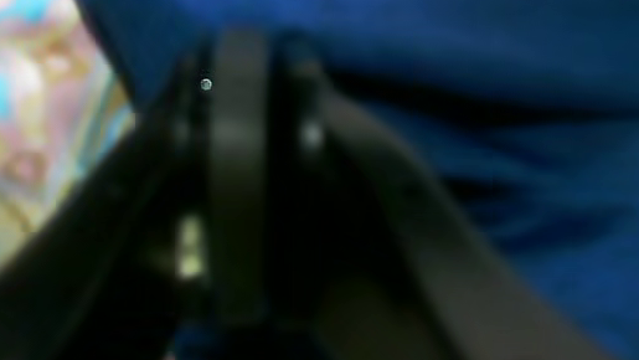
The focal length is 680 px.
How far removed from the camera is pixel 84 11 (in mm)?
197

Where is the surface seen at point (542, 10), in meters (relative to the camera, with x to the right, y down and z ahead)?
(0.062, -0.048, 0.193)

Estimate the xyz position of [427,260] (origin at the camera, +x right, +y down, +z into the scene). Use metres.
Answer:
(0.011, 0.008, 0.072)

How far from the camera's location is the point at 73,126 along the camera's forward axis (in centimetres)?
19.6

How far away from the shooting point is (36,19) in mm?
196

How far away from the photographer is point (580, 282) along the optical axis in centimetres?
19.5

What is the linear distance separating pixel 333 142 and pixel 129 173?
0.029m

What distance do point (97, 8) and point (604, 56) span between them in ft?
0.485

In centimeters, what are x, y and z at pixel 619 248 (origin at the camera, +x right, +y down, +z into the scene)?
(8.1, 1.8, 19.7)

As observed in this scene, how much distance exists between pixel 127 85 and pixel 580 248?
0.451 ft

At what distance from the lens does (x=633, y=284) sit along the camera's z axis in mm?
196

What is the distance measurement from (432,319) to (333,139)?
0.037m

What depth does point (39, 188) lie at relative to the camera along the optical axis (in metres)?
0.193

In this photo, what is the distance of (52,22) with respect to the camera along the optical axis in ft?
0.645

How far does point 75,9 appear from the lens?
0.650ft

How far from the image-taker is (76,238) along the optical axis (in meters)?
0.074
